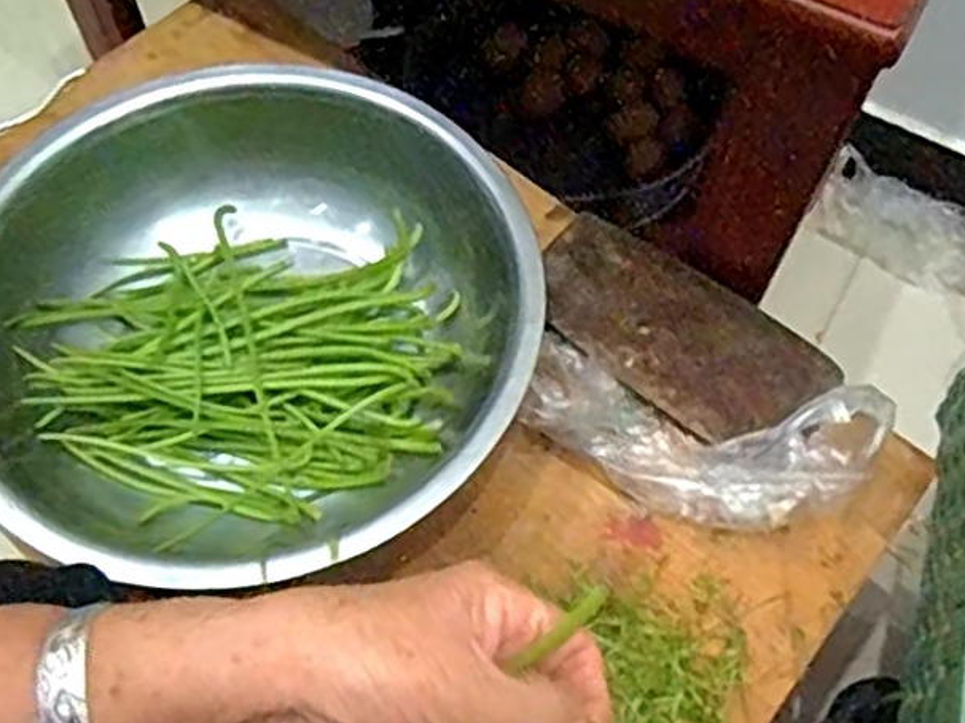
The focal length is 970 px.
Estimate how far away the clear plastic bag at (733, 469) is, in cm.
58.5
